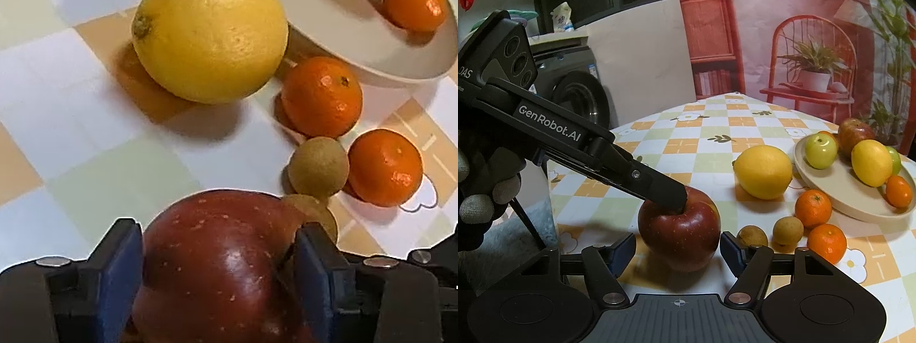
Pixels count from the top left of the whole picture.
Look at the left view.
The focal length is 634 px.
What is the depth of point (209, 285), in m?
0.142
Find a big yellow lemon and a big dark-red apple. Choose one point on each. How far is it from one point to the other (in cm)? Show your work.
Big yellow lemon: at (210, 32), depth ≈ 23.3 cm
Big dark-red apple: at (225, 297), depth ≈ 14.1 cm
Offset in the image plane ≈ 6.9 cm
Depth offset = 23.3 - 14.1 = 9.2 cm
Straight-line distance = sqrt(offset in the image plane^2 + depth offset^2) = sqrt(6.9^2 + 9.2^2) = 11.5 cm
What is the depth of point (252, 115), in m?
0.284
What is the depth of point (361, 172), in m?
0.274
